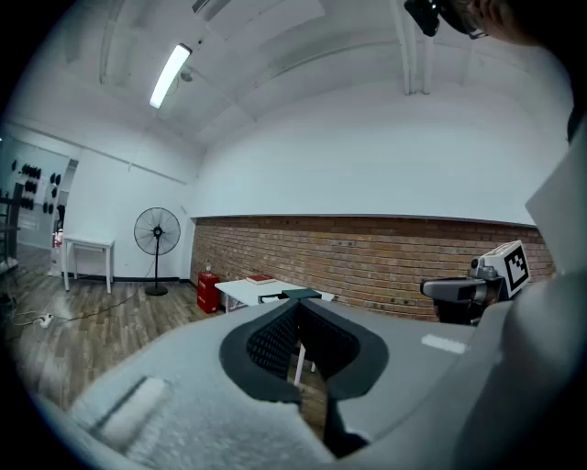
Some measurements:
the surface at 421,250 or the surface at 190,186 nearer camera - the surface at 421,250
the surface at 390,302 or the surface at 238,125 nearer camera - the surface at 390,302
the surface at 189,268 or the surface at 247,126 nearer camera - the surface at 247,126
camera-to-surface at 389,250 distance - 0.95 m
